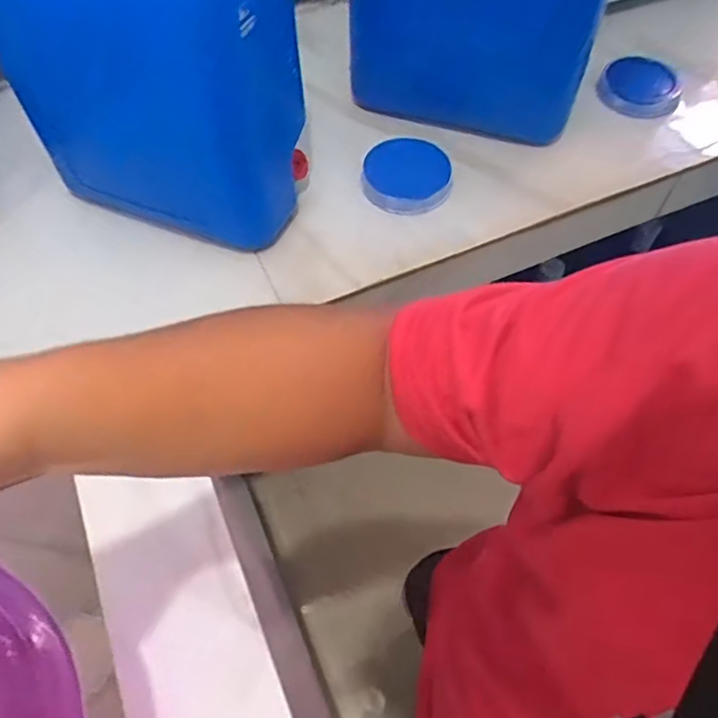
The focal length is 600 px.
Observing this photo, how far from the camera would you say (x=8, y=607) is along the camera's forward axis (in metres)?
0.356

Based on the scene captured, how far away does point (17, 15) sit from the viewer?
581 mm

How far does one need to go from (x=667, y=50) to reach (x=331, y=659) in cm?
140.8

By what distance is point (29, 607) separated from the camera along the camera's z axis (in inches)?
14.46

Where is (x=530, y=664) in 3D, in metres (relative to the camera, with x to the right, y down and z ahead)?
(0.098, 0.175, 0.347)

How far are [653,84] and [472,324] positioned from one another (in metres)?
0.798

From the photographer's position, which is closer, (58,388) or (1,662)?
(58,388)

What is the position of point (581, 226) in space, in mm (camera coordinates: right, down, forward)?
(314, -187, 855)

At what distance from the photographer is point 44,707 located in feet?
1.103

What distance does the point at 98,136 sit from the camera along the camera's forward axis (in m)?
0.681

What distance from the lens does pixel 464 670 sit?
0.431 metres

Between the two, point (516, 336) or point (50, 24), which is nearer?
point (516, 336)

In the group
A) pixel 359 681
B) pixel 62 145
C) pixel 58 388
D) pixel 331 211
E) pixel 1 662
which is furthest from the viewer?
pixel 359 681

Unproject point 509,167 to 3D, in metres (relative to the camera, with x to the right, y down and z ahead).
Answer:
(0.227, -0.288, 0.910)

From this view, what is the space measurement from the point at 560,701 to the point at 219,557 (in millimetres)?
360

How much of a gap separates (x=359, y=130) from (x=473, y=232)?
0.216 meters

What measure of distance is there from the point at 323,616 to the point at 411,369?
1174 mm

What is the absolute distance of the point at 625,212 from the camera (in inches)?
34.66

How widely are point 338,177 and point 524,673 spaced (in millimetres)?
667

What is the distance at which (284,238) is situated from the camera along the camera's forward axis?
770 mm

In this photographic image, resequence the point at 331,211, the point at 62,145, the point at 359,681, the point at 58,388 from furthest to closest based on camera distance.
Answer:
the point at 359,681, the point at 331,211, the point at 62,145, the point at 58,388

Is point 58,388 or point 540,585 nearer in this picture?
point 58,388

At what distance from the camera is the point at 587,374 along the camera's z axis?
10.22 inches
